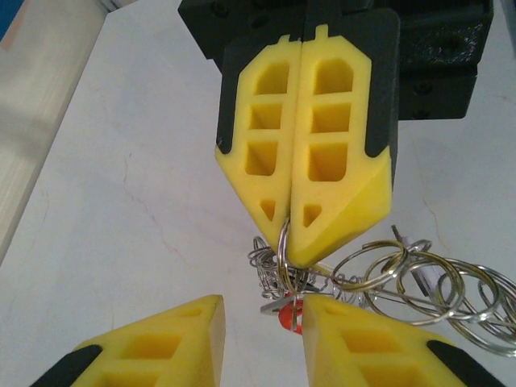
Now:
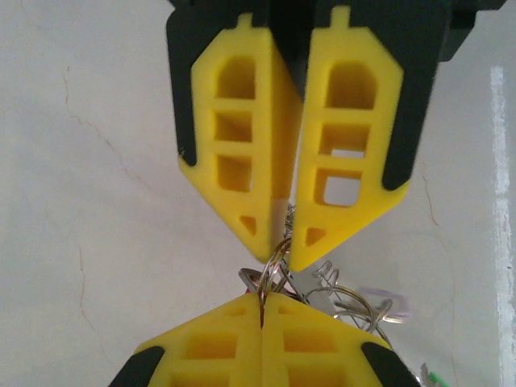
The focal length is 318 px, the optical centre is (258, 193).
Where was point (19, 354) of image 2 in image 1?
out of view
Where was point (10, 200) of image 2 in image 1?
[62, 265]
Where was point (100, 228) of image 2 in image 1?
[135, 296]
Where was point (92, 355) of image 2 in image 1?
out of view
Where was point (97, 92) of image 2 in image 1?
[151, 174]
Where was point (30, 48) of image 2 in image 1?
[104, 139]
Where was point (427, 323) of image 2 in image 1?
out of view
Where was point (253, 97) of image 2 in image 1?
moved
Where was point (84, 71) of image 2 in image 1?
[142, 157]
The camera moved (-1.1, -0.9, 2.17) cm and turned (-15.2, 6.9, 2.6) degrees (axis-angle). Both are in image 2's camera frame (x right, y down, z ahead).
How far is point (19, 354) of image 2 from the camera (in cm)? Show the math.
In image 1: out of view, so can't triangulate
Depth by eye ≈ 36.2 cm
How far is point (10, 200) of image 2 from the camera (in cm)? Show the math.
In image 1: (62, 265)
Lens distortion: small
Without the rotation = (62, 265) rotated by (15.2, -6.9, -2.6) degrees = (13, 192)
Parallax in y = 192 − 200 = -8 px, too small to triangulate
Depth by eye ≈ 40.3 cm
